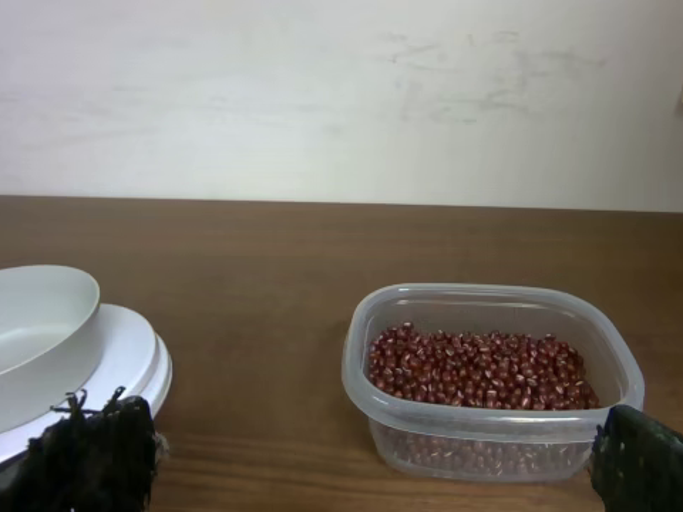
How close are the fingertips to the bowl located at (13, 340), distance-wise?
=> Approx. 32.6 centimeters.
